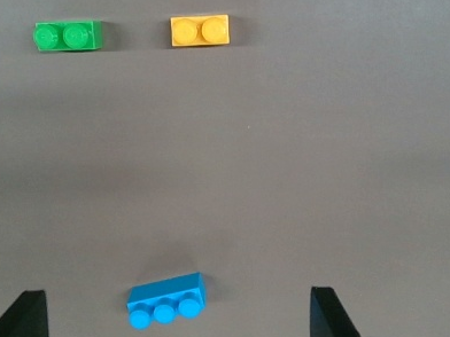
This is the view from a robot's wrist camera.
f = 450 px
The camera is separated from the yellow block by 471 millimeters.
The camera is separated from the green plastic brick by 473 millimeters.
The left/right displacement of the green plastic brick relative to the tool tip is 139 millimeters to the left.
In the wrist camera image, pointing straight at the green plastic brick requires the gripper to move up.
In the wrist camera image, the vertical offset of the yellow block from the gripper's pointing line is 140 millimeters up.
